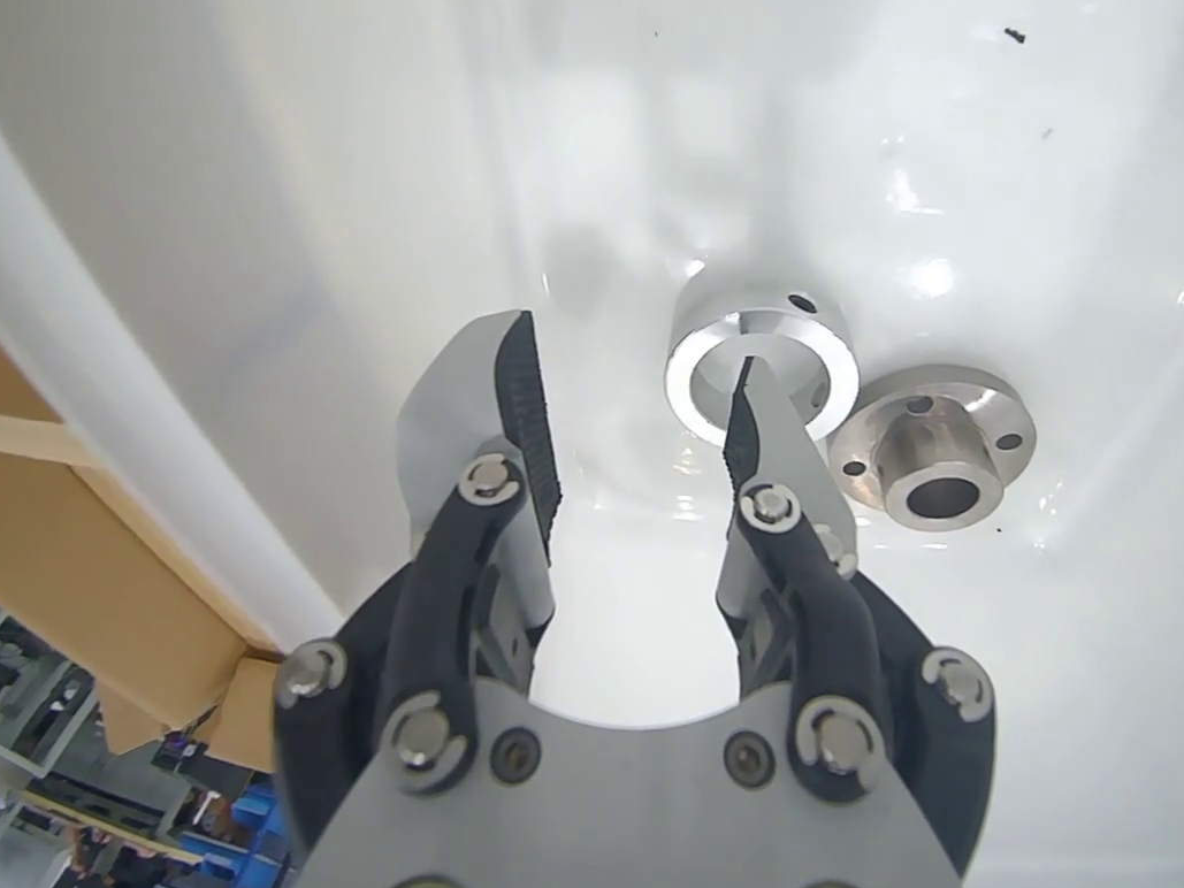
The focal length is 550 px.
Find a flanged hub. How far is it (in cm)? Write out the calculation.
Pixel: (937, 459)
Edges: (889, 516), (980, 371)
Size in the image = sqrt((980 - 889)^2 + (516 - 371)^2) = 171 px
True size ≈ 4.7 cm
Depth = focal length * true size / size in the image = 550 * 4.7 / 171 = 15.1 cm
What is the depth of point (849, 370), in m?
0.139
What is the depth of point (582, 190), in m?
0.132
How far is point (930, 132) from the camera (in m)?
0.113
